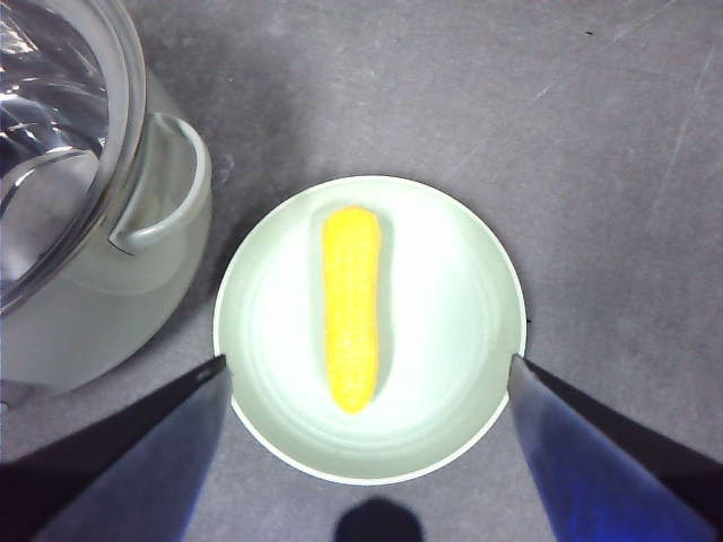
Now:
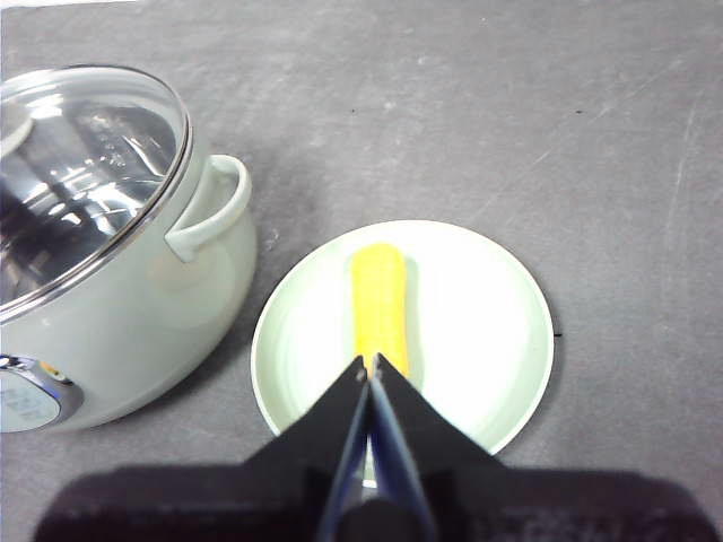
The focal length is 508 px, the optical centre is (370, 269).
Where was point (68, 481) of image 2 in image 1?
[26, 442]
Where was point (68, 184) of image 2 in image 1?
out of view
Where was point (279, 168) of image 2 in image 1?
[230, 64]
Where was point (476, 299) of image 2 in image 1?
[451, 275]
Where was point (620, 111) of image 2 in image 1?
[635, 40]
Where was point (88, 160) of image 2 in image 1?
out of view
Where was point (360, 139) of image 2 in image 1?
[332, 33]
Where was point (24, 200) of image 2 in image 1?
out of view
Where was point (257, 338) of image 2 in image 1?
[218, 311]
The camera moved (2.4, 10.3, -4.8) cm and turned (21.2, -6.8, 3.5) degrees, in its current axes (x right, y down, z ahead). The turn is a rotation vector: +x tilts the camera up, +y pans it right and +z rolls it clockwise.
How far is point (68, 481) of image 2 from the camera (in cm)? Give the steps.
In image 1: (26, 442)
Lens distortion: small
Without the rotation = (26, 442) rotated by (-21.2, 6.8, -3.5) degrees = (60, 694)
Shift in y = 694 - 481 = 213 px
Pixels from centre = 694 - 269 = 425 px
Depth = (focal length * move down - pixels from centre * move ahead) / shift = (508 * 10.3 - 425 * (-4.8)) / 213 = (5232.4 - (-2040)) / 213 = 7272.4 / 213 = 34.1 cm
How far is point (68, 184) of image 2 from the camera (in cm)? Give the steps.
In image 1: out of view, so can't triangulate
Estimated depth ≈ 42.7 cm
